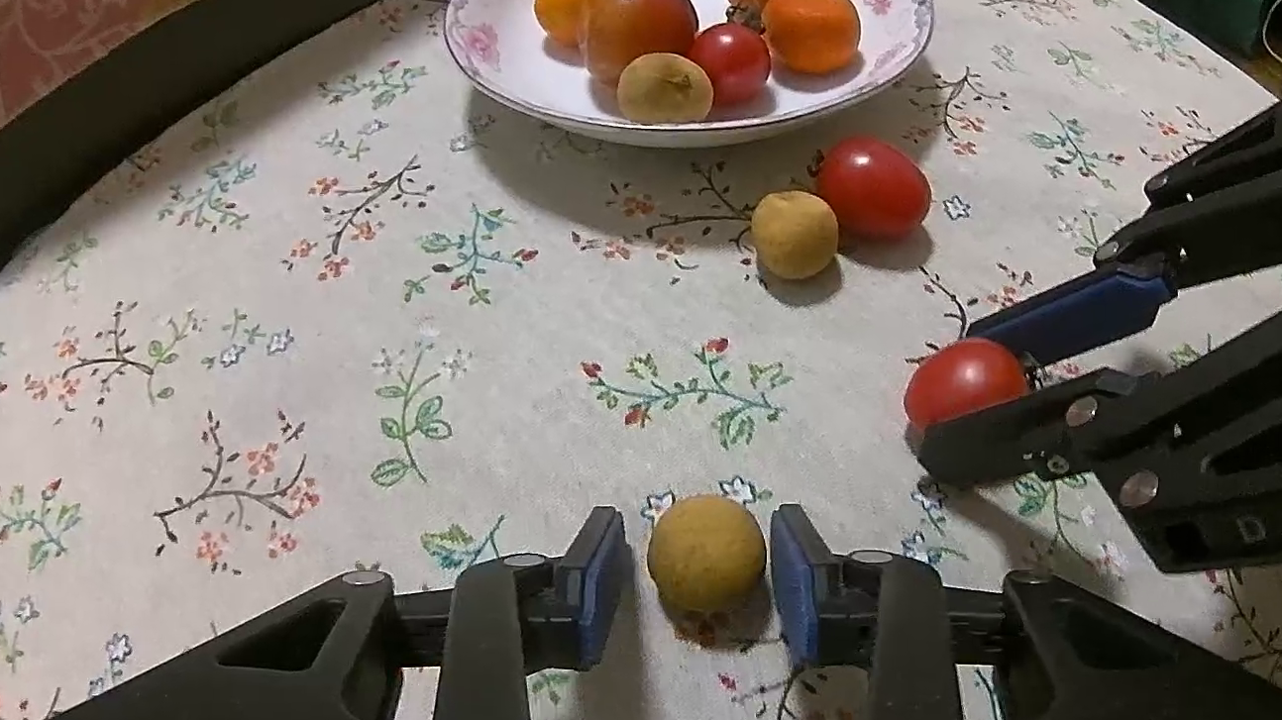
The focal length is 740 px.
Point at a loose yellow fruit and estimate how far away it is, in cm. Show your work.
Location: (795, 235)
Endpoints: (748, 236), (839, 236)
Size in pixels = 839 - 748 = 91 px
Actual size: about 2.6 cm
Distance from the camera = focal length * actual size / size in pixels = 740 * 2.6 / 91 = 21.1 cm
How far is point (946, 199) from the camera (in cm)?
23.3
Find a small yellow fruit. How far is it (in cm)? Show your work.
Location: (705, 555)
Endpoints: (683, 498), (730, 612)
Size in pixels = sqrt((730 - 683)^2 + (612 - 498)^2) = 123 px
Actual size: about 2.6 cm
Distance from the camera = focal length * actual size / size in pixels = 740 * 2.6 / 123 = 15.6 cm
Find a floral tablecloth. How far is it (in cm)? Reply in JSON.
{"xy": [309, 322], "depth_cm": 20.5}
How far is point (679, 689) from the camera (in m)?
0.149
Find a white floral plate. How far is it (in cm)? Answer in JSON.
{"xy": [889, 64], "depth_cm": 23.4}
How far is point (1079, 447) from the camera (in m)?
0.124
